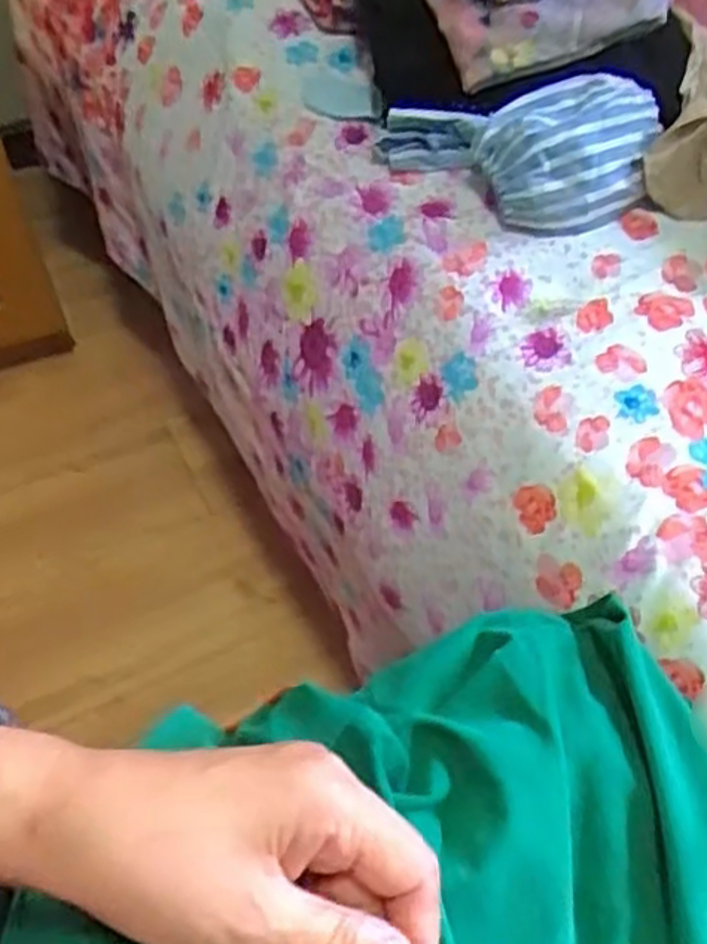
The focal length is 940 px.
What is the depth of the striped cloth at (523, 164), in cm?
61.9
